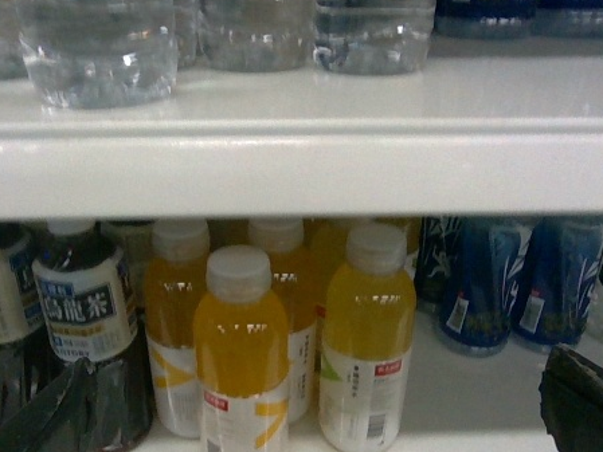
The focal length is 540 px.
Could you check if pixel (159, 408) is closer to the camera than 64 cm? Yes.
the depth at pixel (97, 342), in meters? 0.36 m.
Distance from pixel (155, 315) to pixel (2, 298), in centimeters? 11 cm.
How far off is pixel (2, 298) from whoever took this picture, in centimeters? 36 cm.
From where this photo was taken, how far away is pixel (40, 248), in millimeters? 347 mm.
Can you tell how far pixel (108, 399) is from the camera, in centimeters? 38 cm.
